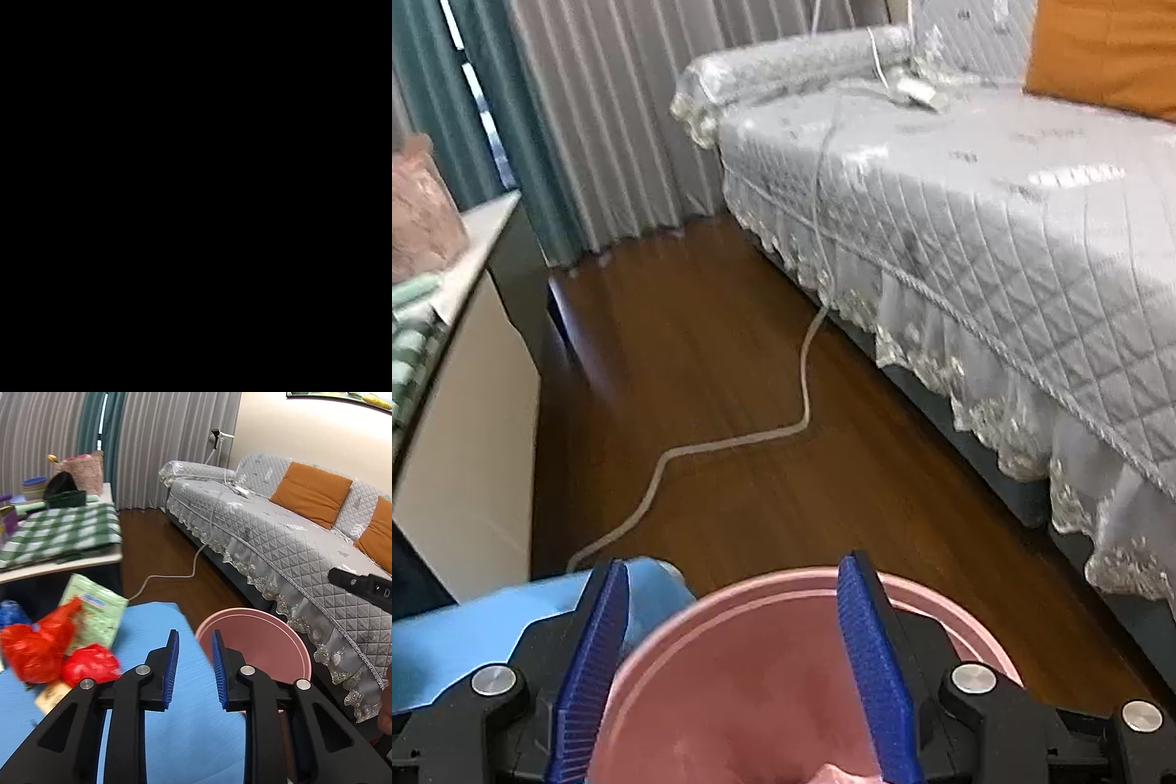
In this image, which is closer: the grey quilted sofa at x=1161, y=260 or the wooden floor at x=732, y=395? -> grey quilted sofa
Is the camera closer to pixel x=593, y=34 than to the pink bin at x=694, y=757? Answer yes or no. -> no
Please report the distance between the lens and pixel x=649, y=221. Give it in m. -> 2.09
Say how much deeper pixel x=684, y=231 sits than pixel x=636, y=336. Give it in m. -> 0.67
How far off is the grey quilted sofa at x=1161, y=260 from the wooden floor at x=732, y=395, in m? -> 0.82
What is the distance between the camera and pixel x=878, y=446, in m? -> 0.88
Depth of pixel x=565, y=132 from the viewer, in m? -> 1.81
